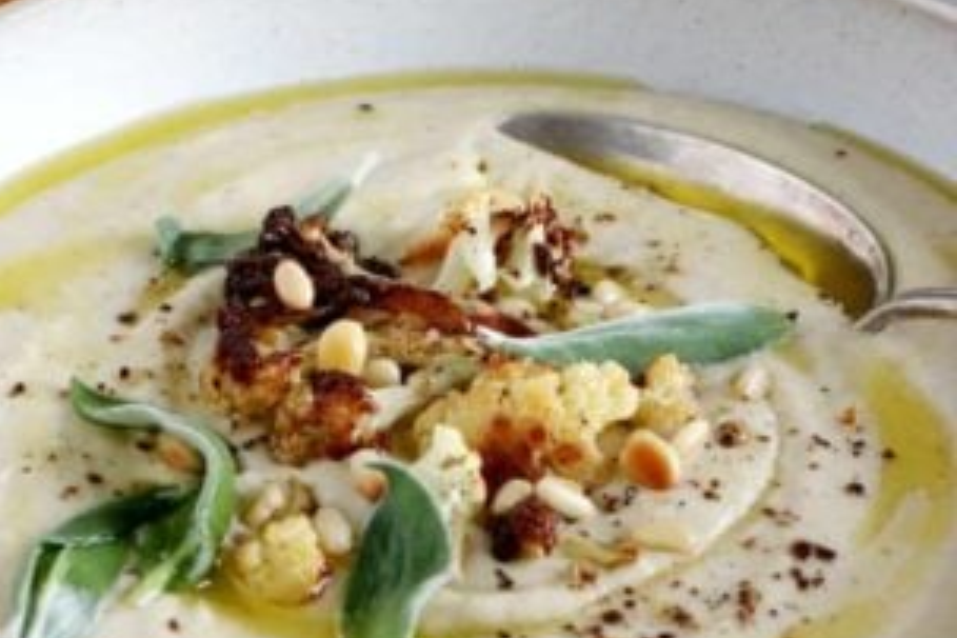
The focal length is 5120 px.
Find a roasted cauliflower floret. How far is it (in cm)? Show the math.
Position in the image: (535, 418)
Edges: (415, 427), (636, 409)
Apparent span = √((636 - 415)² + (427 - 409)²) = 222 px
Physical span ≈ 3.6 cm
Distance = focal length · physical span / apparent span = 5120 · 3.6 / 222 = 83.0 cm
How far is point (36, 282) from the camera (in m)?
0.88
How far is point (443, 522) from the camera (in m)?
0.81
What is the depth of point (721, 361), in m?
0.86
